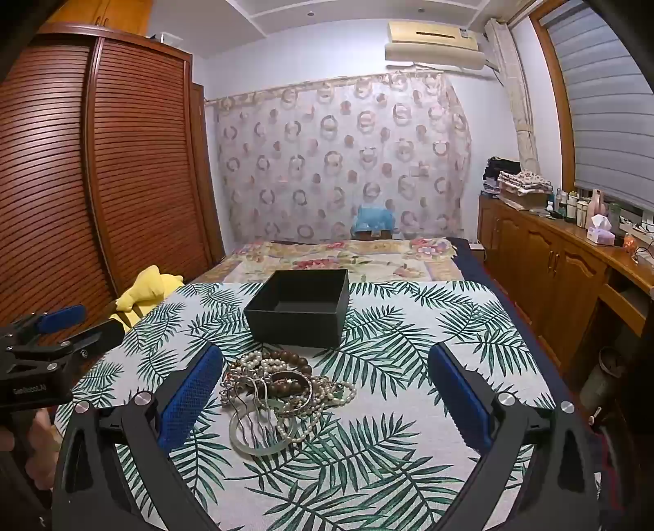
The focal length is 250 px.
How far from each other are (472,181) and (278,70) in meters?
2.042

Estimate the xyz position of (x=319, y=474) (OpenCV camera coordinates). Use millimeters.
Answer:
(-5, 174, 171)

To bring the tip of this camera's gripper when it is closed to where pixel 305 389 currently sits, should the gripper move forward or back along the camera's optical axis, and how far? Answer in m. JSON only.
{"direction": "forward", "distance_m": 0.128}

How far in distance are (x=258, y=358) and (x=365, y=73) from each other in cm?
233.3

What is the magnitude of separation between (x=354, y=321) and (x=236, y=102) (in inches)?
96.70

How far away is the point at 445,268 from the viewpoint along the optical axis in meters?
1.157

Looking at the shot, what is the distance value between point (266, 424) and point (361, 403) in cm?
10.2

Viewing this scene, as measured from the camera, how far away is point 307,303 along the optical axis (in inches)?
17.06

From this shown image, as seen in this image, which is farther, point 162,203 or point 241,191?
point 241,191

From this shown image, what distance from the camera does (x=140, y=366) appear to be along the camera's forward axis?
302mm

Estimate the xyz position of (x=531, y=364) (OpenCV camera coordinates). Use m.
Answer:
(0.263, 0.114, 0.226)

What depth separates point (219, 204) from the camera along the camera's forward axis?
2.345 meters

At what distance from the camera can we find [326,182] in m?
2.106

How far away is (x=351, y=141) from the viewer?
6.317 feet

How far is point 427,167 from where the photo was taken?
187.5 centimetres

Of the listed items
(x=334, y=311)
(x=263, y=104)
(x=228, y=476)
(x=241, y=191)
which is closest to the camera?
(x=228, y=476)

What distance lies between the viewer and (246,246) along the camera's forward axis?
1.612m

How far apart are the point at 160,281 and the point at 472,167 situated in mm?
2353

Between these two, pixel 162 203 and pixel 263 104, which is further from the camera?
pixel 263 104

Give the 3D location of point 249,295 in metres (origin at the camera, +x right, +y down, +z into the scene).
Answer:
(-0.154, 0.039, 0.489)

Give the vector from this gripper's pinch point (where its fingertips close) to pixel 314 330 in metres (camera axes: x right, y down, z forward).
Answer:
(-0.016, 0.033, 0.190)

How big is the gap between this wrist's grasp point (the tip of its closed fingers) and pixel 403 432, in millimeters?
153

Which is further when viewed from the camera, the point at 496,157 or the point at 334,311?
the point at 496,157

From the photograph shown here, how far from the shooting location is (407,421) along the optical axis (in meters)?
0.211

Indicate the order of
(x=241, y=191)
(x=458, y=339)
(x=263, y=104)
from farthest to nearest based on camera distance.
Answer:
(x=241, y=191)
(x=263, y=104)
(x=458, y=339)

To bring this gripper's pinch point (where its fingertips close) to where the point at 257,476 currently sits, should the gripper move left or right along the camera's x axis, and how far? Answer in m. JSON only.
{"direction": "left", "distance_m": 0.063}

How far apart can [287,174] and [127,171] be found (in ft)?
4.933
